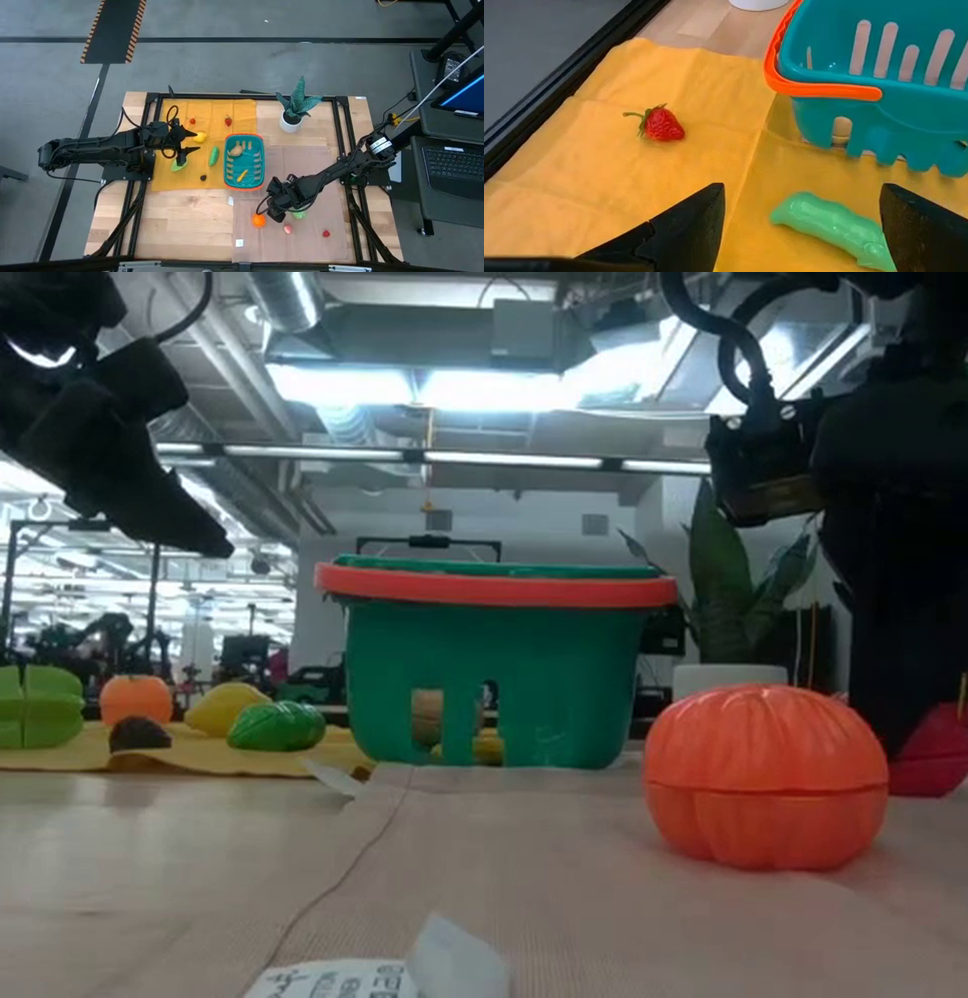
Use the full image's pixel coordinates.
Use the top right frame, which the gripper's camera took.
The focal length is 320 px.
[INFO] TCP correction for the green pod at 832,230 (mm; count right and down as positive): [+28, +73]
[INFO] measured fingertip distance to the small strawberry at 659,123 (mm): 208
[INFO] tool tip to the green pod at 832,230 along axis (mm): 85
